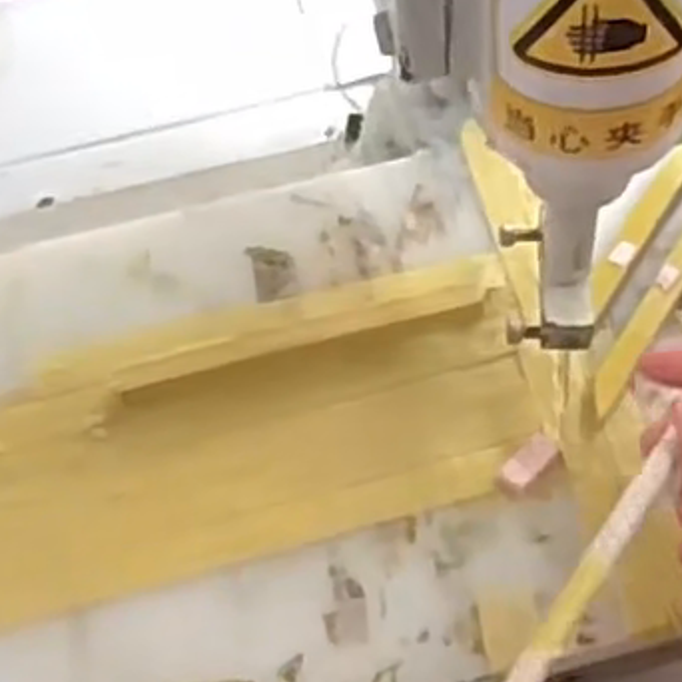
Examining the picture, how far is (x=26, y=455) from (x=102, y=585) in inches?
2.15

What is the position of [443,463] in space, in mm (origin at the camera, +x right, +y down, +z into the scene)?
(34, 41, 438)

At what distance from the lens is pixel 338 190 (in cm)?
49.3

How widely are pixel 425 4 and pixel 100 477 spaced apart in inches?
8.79

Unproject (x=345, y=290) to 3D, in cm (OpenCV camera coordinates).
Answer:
(0.2, -1.8, 47.1)

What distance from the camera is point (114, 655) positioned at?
1.383 feet

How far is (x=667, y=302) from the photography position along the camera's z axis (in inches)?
17.56

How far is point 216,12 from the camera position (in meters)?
0.617

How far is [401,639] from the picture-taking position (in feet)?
1.355

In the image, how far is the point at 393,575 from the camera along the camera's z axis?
423 mm

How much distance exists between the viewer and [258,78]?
1.968ft

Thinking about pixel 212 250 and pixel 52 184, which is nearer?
pixel 212 250

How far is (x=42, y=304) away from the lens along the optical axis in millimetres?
483

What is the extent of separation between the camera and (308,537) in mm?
433

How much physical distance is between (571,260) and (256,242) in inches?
5.30

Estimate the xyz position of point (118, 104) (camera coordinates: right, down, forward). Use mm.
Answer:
(-101, -108, 601)

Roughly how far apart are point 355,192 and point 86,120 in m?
0.166

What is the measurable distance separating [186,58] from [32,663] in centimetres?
29.7

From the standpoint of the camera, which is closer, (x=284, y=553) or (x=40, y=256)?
(x=284, y=553)

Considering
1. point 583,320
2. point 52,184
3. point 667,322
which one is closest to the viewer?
point 583,320

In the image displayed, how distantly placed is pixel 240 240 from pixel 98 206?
0.113 m

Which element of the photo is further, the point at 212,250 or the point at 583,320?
the point at 212,250

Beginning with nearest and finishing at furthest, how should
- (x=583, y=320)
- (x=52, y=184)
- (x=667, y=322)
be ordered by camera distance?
(x=583, y=320) → (x=667, y=322) → (x=52, y=184)
